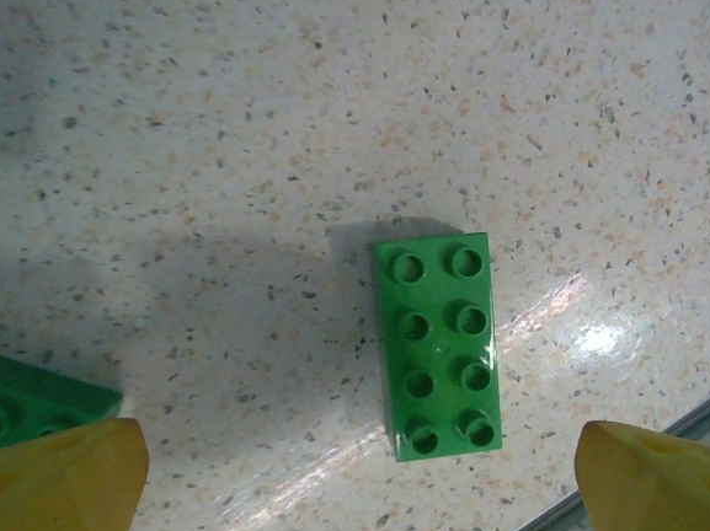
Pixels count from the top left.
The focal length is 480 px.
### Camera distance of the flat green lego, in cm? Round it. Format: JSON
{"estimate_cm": 13}

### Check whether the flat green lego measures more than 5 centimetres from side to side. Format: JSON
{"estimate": false}

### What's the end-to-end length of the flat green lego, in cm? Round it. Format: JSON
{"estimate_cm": 6}

